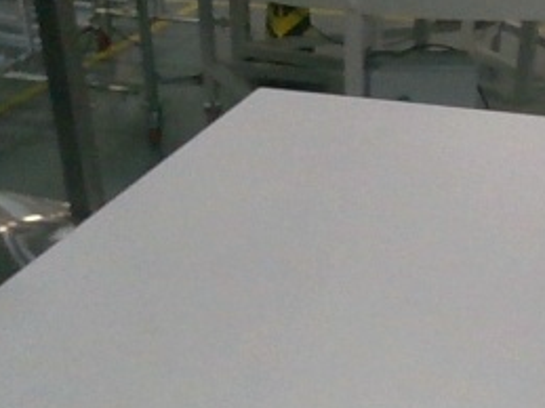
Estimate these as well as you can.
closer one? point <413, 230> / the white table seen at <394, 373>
The white table seen at <394, 373>.
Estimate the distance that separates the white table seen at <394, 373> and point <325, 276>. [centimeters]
12.9 cm.
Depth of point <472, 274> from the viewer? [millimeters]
629 mm.
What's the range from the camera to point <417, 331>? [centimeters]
56.4 cm.
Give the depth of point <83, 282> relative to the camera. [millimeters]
641 mm.
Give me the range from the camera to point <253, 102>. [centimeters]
96.4 cm.
